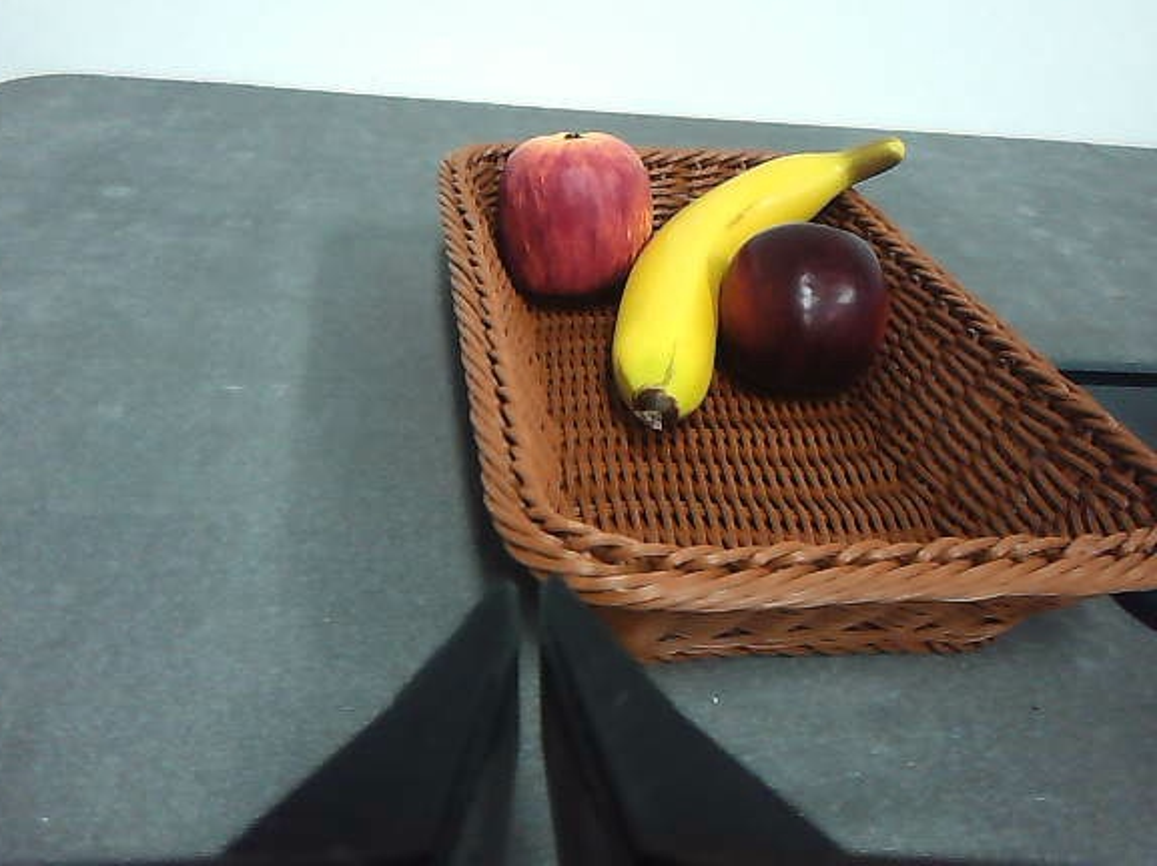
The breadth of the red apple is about 6.5 cm.
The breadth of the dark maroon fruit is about 6.2 cm.
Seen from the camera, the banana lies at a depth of 36.7 cm.
